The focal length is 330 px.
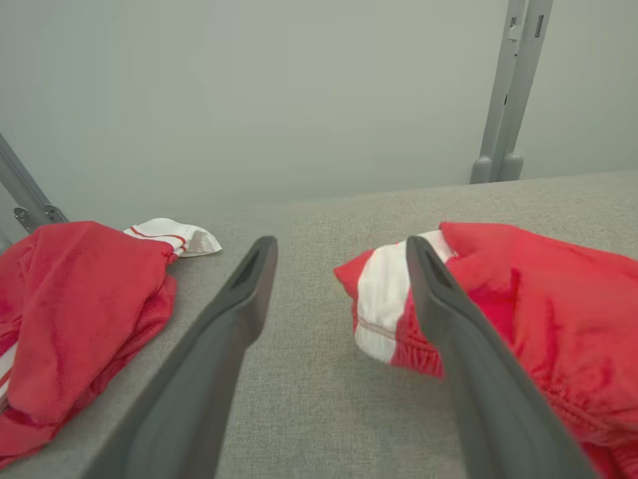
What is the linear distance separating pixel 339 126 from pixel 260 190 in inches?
8.90

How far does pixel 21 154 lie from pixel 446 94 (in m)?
0.866

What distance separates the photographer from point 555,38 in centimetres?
53.3

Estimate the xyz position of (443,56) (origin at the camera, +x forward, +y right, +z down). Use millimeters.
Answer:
(553, 221, -324)

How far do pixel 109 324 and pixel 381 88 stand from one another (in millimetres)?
558

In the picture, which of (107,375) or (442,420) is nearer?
(442,420)

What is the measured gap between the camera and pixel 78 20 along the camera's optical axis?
0.515m

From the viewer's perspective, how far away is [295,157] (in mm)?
679

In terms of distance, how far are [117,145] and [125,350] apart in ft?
1.819

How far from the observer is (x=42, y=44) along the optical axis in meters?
0.535

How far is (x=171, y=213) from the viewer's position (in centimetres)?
77.1

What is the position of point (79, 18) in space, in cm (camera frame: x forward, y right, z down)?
(51.3, -39.2, -36.1)

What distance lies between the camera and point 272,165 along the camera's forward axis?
0.691m

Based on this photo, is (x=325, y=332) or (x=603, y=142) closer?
(x=325, y=332)

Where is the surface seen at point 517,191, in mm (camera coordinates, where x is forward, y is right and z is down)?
(373, 236, -57)

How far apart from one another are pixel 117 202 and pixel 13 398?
64.6 cm

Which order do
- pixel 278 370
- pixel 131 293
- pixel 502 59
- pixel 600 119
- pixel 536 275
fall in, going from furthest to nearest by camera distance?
pixel 600 119 > pixel 502 59 > pixel 131 293 > pixel 278 370 > pixel 536 275

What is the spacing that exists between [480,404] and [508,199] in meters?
0.358

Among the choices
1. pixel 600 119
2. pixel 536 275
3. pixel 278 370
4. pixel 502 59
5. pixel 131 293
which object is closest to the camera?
pixel 536 275

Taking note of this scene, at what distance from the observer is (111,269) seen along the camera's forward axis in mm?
270

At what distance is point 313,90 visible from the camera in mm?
591

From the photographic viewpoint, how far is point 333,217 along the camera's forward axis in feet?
1.217

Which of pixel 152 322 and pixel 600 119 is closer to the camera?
pixel 152 322
